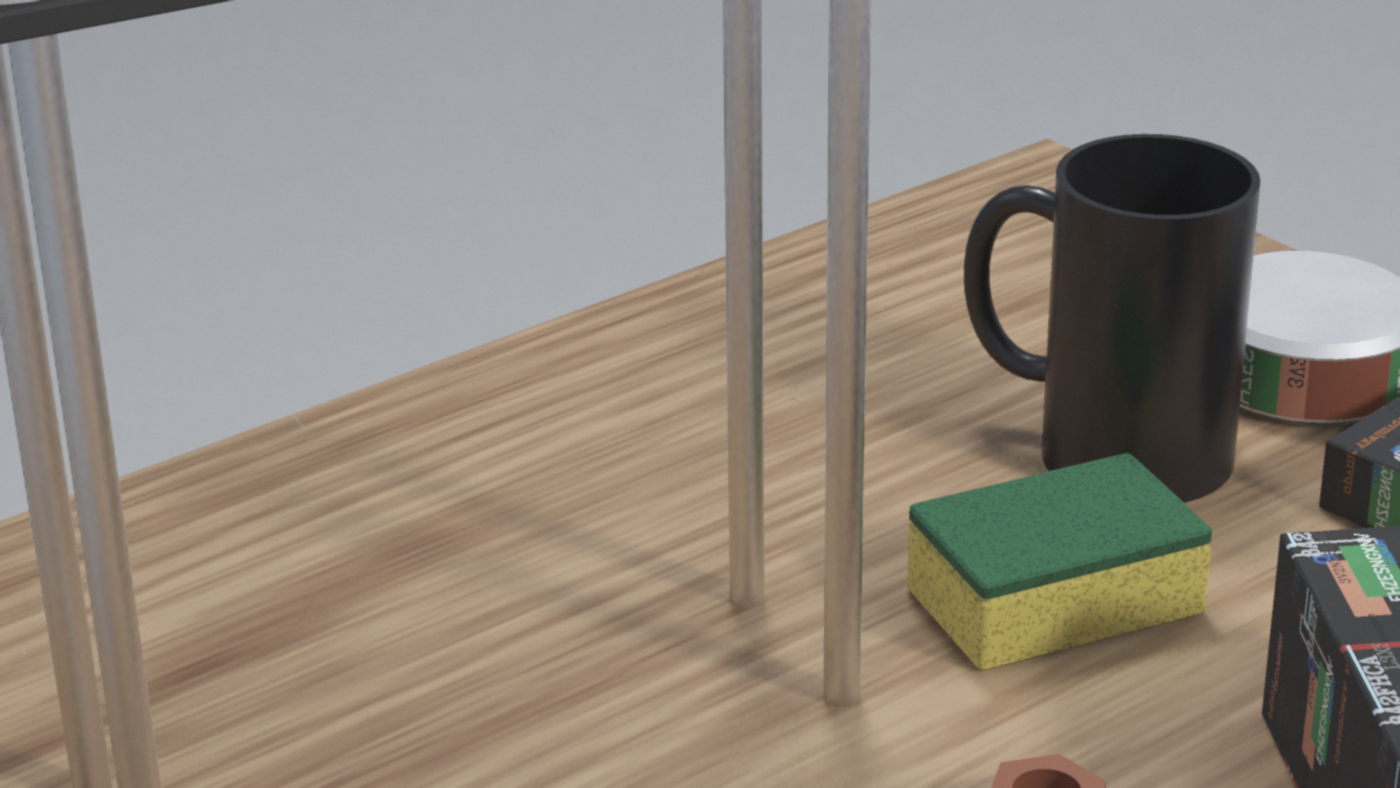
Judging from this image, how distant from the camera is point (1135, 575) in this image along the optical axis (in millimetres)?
906

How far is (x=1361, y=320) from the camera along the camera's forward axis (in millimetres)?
1035

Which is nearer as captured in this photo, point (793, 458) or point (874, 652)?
point (874, 652)

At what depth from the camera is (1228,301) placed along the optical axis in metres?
0.96

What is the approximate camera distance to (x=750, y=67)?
2.758 feet

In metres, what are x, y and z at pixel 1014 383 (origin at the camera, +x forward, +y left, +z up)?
(1.069, -0.121, 0.004)

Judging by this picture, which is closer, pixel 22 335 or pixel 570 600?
pixel 22 335

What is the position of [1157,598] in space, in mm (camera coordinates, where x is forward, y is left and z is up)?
(915, -151, -68)

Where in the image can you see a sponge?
(1057,560)

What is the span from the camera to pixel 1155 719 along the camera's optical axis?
2.879 feet

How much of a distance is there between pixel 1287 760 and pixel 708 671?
0.19m

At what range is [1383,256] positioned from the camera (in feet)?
10.25

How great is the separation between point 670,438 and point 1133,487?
188mm

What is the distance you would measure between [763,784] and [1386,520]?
0.848 ft

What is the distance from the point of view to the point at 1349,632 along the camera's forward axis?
2.615 ft

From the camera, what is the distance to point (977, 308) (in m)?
1.02

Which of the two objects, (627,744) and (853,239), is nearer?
(853,239)

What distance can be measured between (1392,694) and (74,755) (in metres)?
0.39
